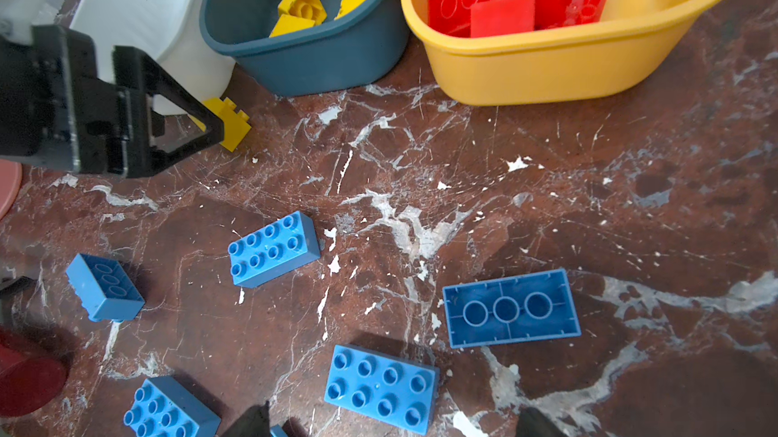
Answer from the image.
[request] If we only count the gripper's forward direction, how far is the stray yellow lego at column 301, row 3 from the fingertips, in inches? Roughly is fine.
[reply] 10 inches
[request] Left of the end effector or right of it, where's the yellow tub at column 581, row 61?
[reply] right
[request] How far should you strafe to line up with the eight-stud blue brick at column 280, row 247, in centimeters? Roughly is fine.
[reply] 7 centimeters left
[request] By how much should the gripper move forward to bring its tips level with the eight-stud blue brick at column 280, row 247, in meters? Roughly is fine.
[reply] 0.13 meters
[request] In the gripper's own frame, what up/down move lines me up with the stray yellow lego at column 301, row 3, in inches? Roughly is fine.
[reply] 6 inches up
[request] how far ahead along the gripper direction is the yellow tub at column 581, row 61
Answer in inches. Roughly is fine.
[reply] 5 inches
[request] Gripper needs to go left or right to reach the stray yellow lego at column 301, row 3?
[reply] left
